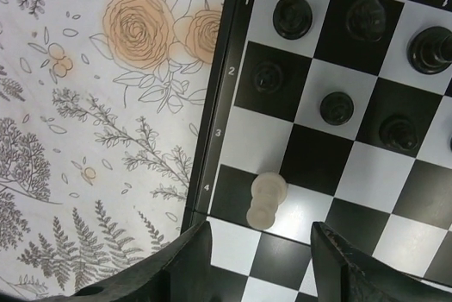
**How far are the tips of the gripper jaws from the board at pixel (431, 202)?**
About 9.3 cm from the board at pixel (431, 202).

